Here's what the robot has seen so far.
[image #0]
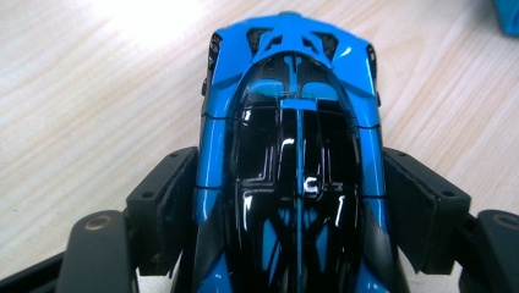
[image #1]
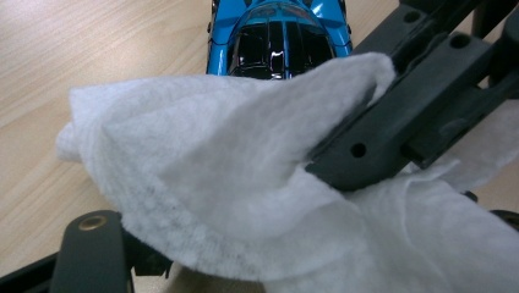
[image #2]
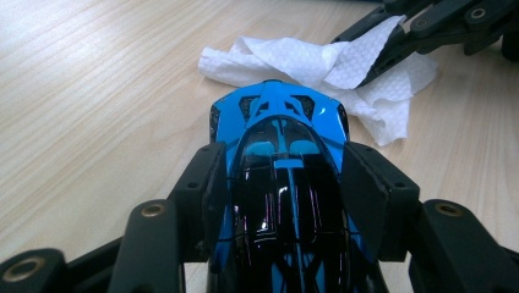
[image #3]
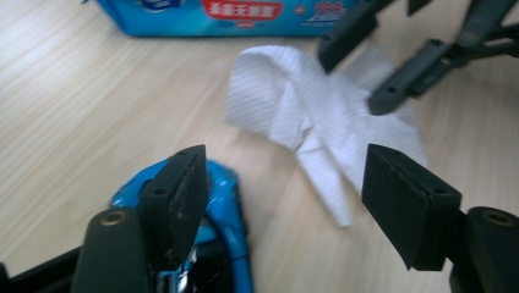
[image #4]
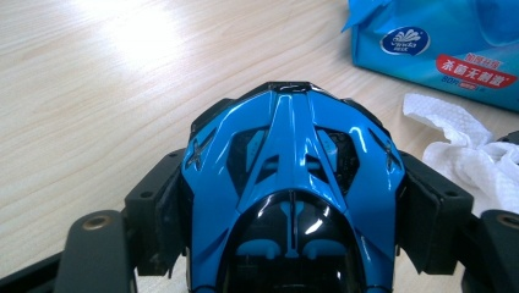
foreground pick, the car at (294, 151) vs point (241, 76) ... the car at (294, 151)
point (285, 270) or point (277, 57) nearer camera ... point (285, 270)
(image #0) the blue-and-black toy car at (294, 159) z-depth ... 7.5 cm
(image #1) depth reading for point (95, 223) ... 6.6 cm
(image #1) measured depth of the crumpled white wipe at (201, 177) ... 5.4 cm
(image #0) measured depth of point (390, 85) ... 12.9 cm
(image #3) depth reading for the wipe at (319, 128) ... 16.7 cm
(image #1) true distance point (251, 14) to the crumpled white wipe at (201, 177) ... 9.7 cm
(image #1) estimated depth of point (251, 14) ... 12.3 cm
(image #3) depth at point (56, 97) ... 18.6 cm
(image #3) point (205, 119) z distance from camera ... 18.6 cm
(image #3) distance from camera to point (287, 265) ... 14.7 cm
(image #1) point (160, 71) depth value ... 14.1 cm
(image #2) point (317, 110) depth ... 12.6 cm
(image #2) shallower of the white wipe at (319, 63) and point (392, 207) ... point (392, 207)
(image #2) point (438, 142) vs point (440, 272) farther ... point (438, 142)
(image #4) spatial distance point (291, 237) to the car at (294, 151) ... 2.2 cm
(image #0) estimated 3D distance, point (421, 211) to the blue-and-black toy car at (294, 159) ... 3.4 cm
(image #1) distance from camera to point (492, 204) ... 10.6 cm
